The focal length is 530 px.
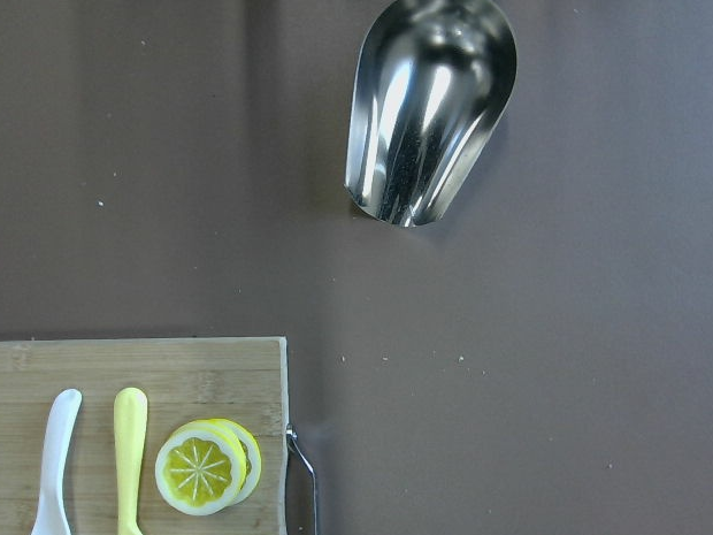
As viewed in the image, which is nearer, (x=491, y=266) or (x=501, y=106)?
(x=501, y=106)

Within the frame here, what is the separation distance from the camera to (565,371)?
358 mm

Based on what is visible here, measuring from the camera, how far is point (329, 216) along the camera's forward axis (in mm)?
370

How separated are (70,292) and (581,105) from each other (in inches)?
14.96

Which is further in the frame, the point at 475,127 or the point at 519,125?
the point at 519,125

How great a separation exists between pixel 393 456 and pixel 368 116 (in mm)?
228

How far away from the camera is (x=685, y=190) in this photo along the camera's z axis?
1.154 ft

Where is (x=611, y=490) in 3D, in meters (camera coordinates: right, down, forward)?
(0.170, 0.149, 0.356)

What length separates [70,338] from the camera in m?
0.383

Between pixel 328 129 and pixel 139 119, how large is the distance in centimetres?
13.6

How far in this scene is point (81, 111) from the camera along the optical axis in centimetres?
38.2

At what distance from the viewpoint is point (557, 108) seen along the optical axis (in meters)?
0.358

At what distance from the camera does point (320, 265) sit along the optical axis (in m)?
0.370

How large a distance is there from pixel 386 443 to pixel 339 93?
0.244m

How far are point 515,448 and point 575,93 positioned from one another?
0.242 metres

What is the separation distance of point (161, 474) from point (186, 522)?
0.041 meters

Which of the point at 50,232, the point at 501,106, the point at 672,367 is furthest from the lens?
the point at 50,232

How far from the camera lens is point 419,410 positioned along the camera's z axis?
14.39 inches

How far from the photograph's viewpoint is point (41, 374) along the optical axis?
368 millimetres

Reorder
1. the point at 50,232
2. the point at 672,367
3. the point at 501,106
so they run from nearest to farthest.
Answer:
the point at 501,106, the point at 672,367, the point at 50,232

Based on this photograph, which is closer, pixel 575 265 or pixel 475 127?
pixel 475 127

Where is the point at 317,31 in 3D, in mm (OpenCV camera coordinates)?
(-27, -164, 370)

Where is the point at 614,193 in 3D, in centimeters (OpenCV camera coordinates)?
(17.2, -4.9, 35.5)
